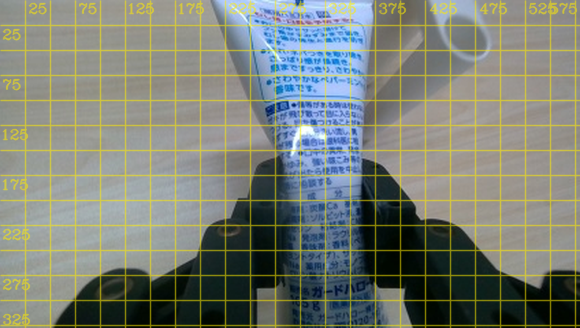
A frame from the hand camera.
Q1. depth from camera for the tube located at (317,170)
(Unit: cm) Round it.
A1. 9 cm

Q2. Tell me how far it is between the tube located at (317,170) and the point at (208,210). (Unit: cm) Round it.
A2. 11 cm

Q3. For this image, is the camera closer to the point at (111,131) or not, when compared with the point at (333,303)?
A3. No

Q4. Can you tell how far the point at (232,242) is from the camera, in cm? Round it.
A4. 7 cm

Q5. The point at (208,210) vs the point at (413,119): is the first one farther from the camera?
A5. No

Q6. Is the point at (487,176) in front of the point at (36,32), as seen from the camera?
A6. No

